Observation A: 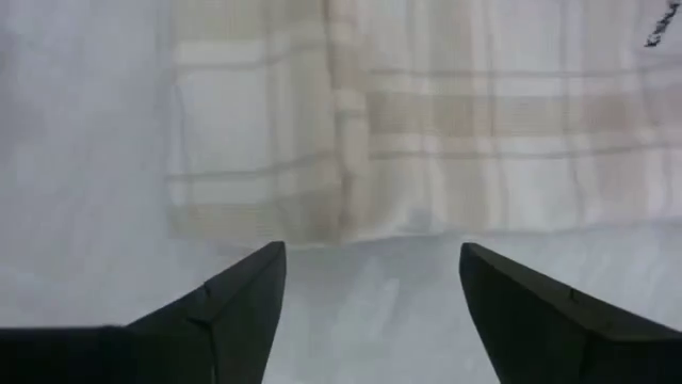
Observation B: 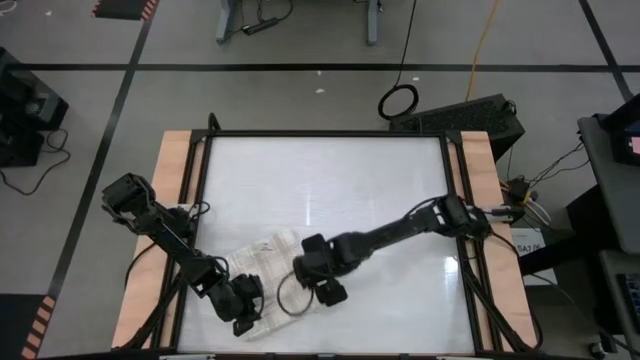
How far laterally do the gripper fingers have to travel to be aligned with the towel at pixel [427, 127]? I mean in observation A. right: 2.7 cm
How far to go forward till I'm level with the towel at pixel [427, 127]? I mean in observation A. around 6.2 cm
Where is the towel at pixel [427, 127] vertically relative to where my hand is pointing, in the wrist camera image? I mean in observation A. up: 2.9 cm
